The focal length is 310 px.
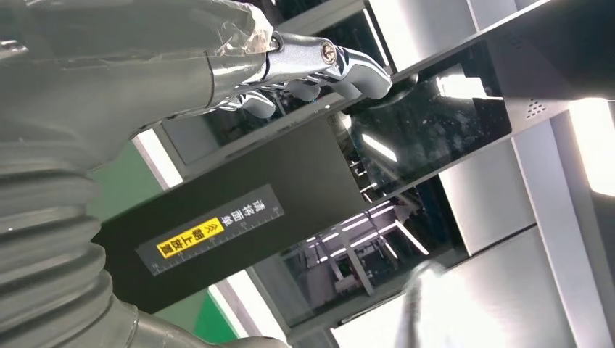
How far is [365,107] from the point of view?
39.2 cm

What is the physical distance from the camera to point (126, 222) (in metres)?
0.404
